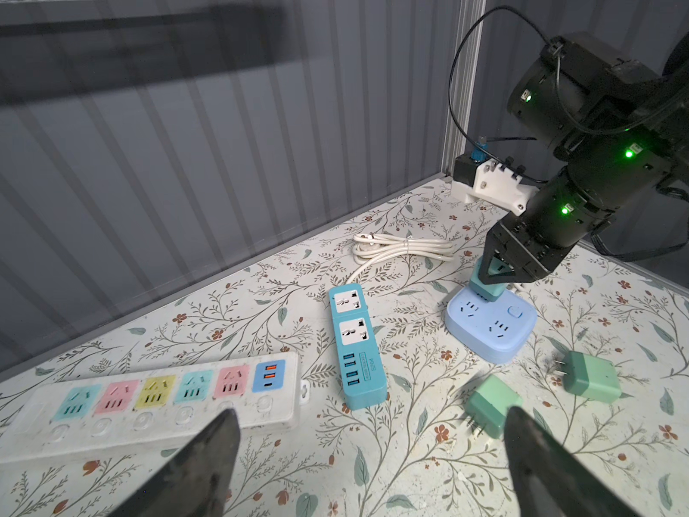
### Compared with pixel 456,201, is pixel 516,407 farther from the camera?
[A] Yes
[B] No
B

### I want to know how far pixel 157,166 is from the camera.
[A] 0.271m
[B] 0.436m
B

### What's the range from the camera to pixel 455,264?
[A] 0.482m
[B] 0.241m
A

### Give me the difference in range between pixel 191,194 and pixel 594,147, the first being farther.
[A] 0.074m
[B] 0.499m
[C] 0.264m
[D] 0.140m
C

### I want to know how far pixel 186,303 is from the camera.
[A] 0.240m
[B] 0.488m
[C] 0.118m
B

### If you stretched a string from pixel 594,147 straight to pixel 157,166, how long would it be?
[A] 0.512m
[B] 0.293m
A

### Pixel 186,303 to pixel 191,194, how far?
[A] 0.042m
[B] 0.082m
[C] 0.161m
C

